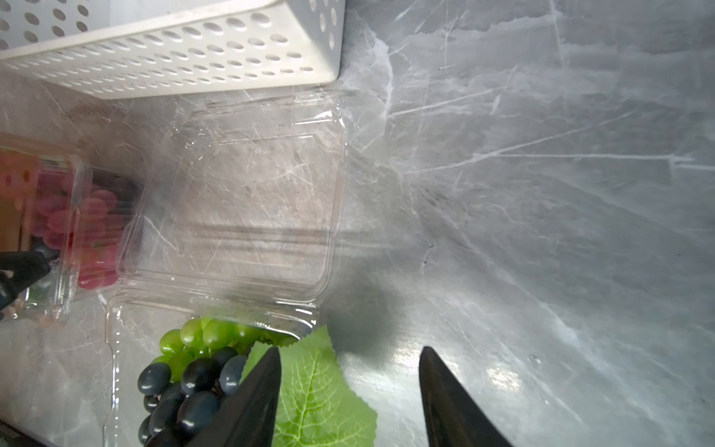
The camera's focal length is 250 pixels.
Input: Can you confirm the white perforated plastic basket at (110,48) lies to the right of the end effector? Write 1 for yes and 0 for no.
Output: 0
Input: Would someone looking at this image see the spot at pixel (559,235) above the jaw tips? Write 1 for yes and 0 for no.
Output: 1
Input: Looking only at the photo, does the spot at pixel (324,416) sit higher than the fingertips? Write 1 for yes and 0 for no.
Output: 0
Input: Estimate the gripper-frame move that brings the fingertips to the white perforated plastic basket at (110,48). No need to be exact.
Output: Left: 16 centimeters, up: 11 centimeters, forward: 13 centimeters
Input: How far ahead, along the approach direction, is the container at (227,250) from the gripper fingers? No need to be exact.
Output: 12 centimeters
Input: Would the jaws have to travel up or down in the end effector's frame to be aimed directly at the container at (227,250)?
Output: Down
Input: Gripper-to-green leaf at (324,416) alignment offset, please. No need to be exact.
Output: Left: 1 centimeter; down: 4 centimeters
